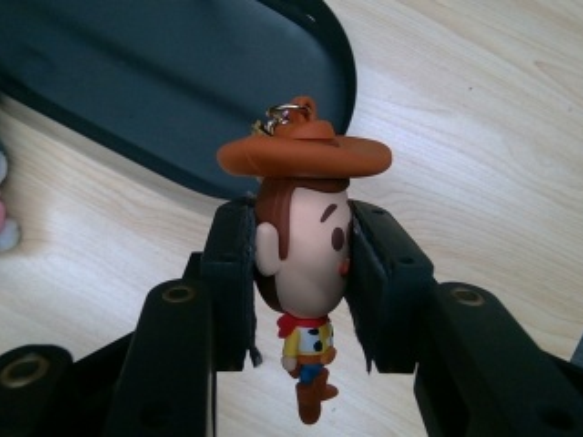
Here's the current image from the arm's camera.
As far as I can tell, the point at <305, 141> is 85mm from the camera.
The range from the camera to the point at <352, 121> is 292mm.
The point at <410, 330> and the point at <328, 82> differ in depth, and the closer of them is the point at <410, 330>.
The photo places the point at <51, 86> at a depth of 273mm.
